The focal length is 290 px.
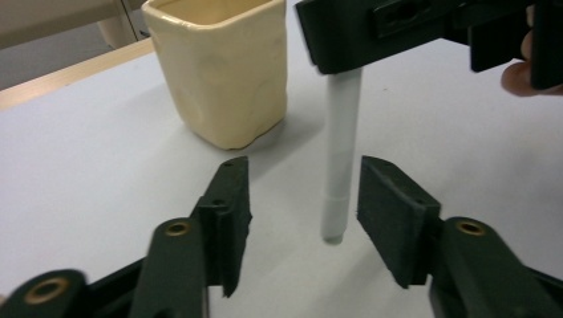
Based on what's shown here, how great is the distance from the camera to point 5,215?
0.220m

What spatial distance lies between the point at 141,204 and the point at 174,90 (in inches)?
3.75

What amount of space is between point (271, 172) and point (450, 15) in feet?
0.575

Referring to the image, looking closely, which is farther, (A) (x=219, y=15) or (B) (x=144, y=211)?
(A) (x=219, y=15)

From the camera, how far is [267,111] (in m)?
0.243

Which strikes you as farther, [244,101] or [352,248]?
[244,101]

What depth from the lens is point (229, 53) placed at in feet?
0.596

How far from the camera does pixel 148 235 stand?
205 millimetres

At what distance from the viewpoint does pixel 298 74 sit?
1.129ft

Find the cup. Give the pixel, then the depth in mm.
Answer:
[219, 68], 188 mm

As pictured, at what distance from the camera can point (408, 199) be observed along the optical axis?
2.91 inches

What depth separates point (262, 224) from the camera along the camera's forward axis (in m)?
0.209

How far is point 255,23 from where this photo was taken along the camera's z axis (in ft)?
0.608

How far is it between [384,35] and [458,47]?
14.91 inches

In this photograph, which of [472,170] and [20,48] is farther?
[20,48]

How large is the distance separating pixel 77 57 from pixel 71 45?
24.0 centimetres

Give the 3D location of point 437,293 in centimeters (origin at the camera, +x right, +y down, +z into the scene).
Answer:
(3.8, 3.2, 6.9)

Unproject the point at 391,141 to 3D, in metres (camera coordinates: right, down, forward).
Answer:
(0.100, -0.017, 0.264)
